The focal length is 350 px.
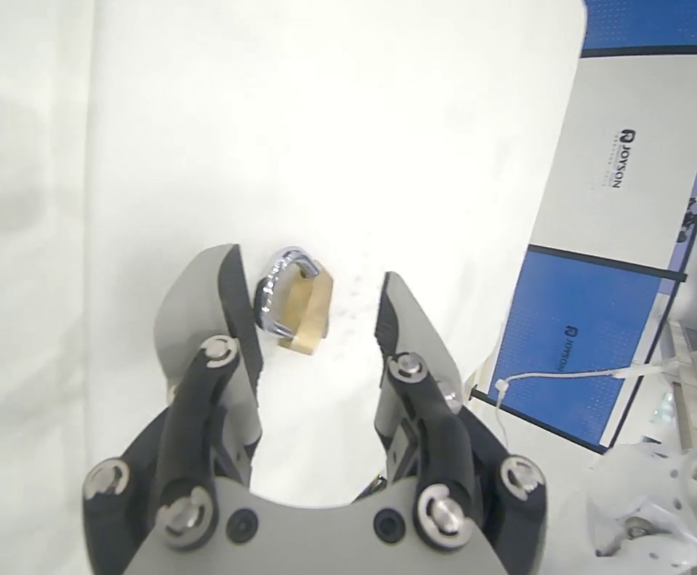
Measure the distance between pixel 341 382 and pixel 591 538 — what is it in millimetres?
290

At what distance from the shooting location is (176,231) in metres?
0.125

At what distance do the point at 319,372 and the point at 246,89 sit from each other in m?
0.169

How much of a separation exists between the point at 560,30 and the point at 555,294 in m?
2.918

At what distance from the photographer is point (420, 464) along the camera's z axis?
70 mm

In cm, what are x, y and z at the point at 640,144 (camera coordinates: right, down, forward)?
(199.4, -97.5, 237.7)

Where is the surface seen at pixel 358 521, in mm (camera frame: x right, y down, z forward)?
(2, 41, 60)

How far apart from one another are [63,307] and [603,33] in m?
3.430

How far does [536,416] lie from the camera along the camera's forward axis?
326.6 centimetres

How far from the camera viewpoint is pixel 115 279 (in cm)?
11.3

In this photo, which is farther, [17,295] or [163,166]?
[163,166]

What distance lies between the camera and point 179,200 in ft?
0.402

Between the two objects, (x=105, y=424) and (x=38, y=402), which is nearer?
(x=38, y=402)

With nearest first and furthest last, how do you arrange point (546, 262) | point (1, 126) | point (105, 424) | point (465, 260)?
point (1, 126)
point (105, 424)
point (465, 260)
point (546, 262)

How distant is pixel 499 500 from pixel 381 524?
2.5 cm

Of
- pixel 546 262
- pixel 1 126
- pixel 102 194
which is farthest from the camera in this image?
pixel 546 262

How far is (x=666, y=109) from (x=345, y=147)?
10.291ft

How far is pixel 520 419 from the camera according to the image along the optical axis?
11.178 feet

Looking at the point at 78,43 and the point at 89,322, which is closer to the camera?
the point at 78,43

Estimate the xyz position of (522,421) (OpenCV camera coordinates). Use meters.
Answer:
(1.674, 1.291, 3.399)

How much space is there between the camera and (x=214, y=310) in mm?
100

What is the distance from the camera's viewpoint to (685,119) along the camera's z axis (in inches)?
86.62

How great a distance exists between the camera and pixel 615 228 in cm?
257.6
